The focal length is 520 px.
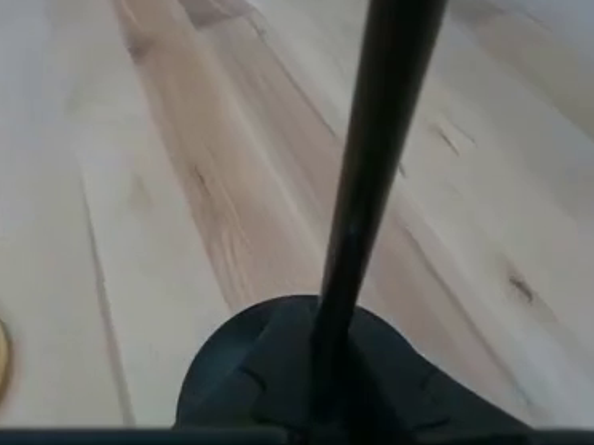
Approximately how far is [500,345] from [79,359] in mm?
151

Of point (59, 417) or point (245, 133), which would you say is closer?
point (59, 417)

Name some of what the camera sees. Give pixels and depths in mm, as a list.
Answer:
- thin black candle holder stem (376, 153): 59 mm

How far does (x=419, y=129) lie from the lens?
24.7 centimetres

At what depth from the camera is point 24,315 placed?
7.96 inches

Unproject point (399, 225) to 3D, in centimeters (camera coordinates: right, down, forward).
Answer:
(4.2, 0.1, 21.4)

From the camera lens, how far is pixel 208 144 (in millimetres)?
255

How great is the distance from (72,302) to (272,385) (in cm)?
16.2

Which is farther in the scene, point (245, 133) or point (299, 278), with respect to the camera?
point (245, 133)

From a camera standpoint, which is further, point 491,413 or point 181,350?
point 181,350

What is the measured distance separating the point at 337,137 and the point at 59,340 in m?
0.15

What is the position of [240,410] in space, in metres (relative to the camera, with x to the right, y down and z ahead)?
(-0.007, 0.023, 0.062)

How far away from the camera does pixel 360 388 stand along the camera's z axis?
0.07 meters

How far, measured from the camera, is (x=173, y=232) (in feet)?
0.73

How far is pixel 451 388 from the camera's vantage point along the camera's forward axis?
68 millimetres

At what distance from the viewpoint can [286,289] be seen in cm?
20.0

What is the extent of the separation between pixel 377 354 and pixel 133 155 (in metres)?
0.21

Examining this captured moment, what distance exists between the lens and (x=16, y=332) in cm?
19.7
